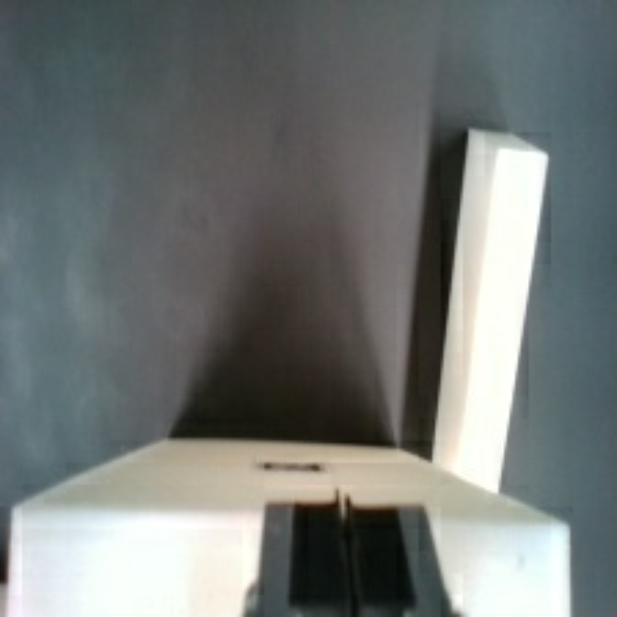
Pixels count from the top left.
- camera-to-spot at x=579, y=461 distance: 239 millimeters
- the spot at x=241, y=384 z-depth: 216 millimeters
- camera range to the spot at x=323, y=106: 192 millimeters
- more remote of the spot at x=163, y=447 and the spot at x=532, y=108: the spot at x=532, y=108
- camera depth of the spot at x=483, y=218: 183 millimeters
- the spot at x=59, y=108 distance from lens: 185 millimeters
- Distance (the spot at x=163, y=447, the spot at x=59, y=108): 100 millimeters
